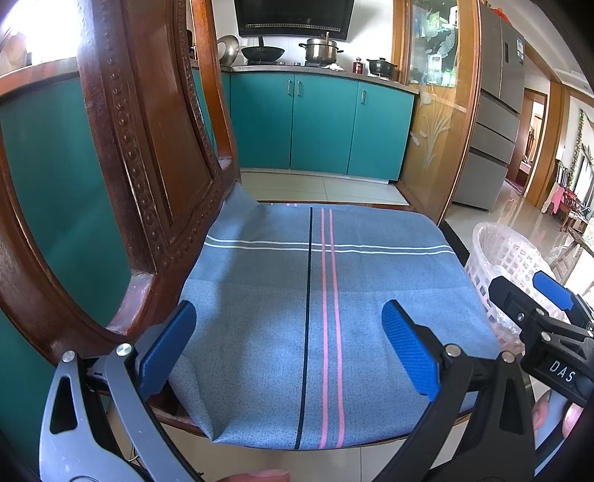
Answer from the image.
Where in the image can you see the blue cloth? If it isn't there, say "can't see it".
column 316, row 315
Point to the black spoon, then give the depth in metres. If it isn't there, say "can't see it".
can't see it
